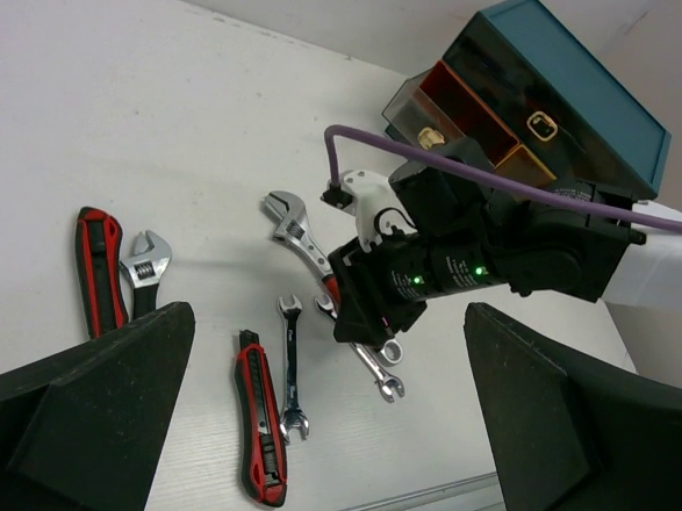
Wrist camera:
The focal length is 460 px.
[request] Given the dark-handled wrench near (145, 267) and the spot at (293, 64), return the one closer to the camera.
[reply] The dark-handled wrench near (145, 267)
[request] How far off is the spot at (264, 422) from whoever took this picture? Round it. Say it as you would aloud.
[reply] Sixteen inches
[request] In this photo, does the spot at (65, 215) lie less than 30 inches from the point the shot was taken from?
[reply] Yes
